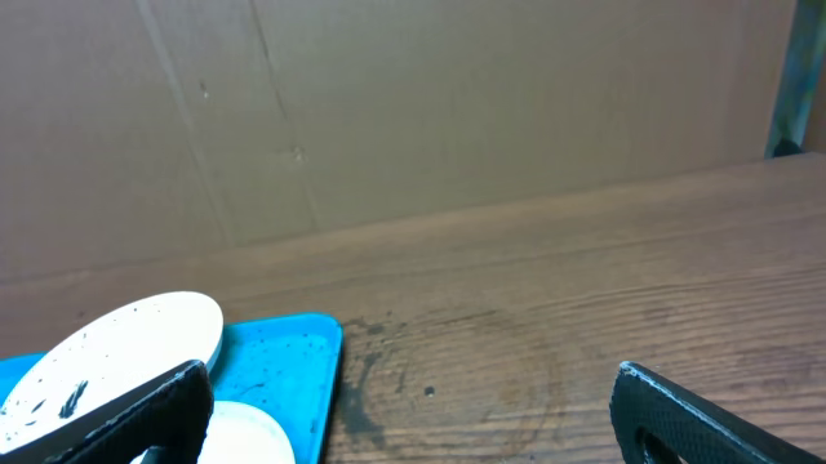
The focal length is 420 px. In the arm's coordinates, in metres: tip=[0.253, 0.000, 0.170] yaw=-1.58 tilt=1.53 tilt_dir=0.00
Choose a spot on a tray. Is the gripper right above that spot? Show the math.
Tray: at (285, 367)
Where the gripper would land: below the picture
Error right in the picture ≈ -0.147 m
Error up in the picture ≈ 0.209 m
Picture right, in the arm's axes = (cos(yaw), sin(yaw)) = (cos(-1.58), sin(-1.58)) = (-0.009, -1.000)
Picture up, in the arm's axes = (-sin(yaw), cos(yaw)) = (1.000, -0.009)
Move = error right · picture right + error up · picture up = -0.147 · (-0.009, -1.000) + 0.209 · (1.000, -0.009) = (0.210, 0.145) m
Target = tip + move = (0.253, 0.000) + (0.210, 0.145) = (0.463, 0.145) m
Distance to move = √(0.210² + 0.145²) = 0.255 m
Lined up (within 0.02 m)? 0.255 ≥ 0.02, so no
